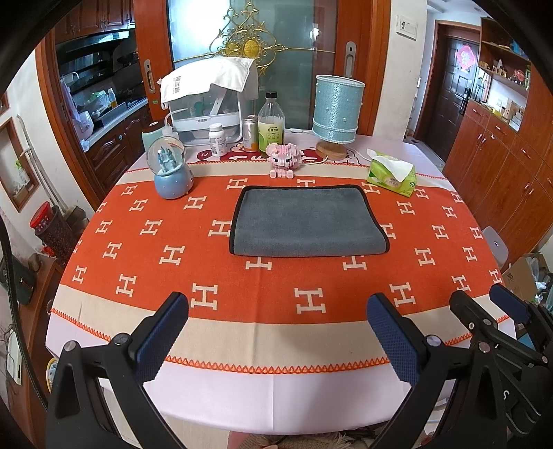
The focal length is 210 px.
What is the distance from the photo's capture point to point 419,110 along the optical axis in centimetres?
224.1

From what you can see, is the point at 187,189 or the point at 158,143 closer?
the point at 158,143

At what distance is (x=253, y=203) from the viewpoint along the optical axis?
0.453 m

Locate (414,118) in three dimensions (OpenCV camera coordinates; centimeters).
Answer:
(211.9, -175.2, 236.7)

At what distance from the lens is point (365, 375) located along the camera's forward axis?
0.242 m

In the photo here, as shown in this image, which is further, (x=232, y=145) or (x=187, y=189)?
(x=232, y=145)

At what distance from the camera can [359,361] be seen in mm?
258

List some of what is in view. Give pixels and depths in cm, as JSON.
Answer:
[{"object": "folded towel", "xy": [307, 220], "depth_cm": 42.1}]

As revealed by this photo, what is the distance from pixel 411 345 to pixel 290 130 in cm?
80.8

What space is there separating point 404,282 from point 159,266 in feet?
1.527

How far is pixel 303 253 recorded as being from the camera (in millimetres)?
371

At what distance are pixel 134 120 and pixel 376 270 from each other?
6.752 ft

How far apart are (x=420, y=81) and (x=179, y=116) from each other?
3259mm

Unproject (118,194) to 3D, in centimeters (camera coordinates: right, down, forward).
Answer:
(-48.6, -12.3, 51.9)

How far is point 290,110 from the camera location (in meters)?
0.747

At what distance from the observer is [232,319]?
0.306 meters

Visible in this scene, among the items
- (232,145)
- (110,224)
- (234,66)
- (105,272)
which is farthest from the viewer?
(232,145)

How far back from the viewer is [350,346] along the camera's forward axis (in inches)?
10.83
